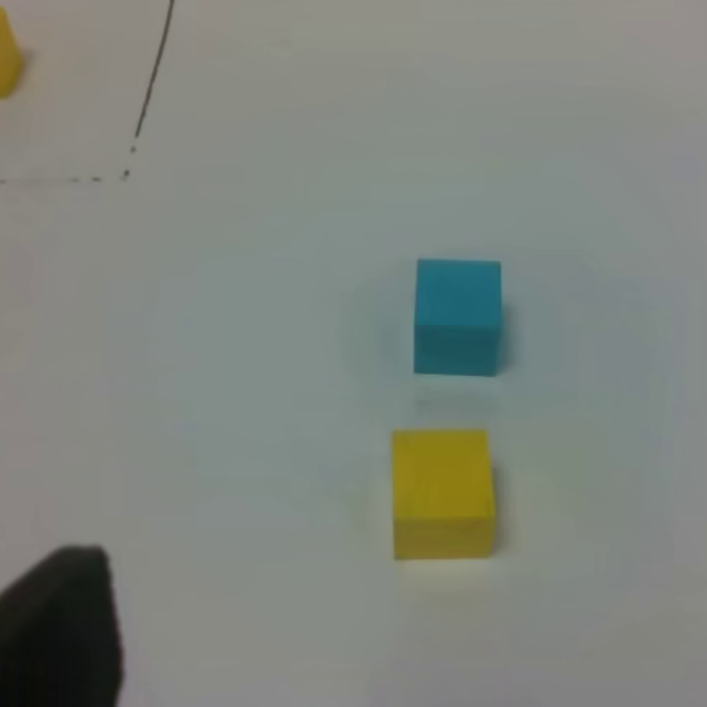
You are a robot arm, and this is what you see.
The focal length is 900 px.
### how far left or right do the fingers have to go to be in line with the yellow block at (445, 519)
In metres, please.
Right: 0.020 m

### Is the gripper to the left of the blue cube at (458, 312) in the image? Answer yes or no.
Yes

### How far must I push the gripper forward so the fingertips line up with the blue cube at (458, 312)? In metres, please.
Approximately 0.287 m

### How much more must the gripper move forward for its fingers to be level with the yellow block at (445, 519)? In metres, please.
Approximately 0.203 m

